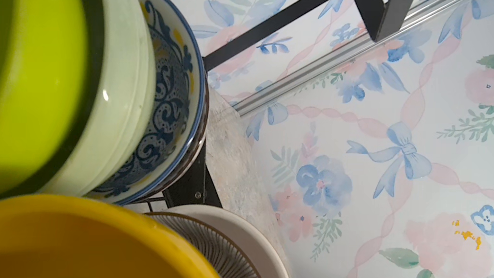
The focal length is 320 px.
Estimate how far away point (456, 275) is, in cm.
71.7
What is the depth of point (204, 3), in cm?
52.8
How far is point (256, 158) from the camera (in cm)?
87.7
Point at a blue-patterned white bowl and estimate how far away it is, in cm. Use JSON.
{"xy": [178, 113], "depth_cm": 16.2}
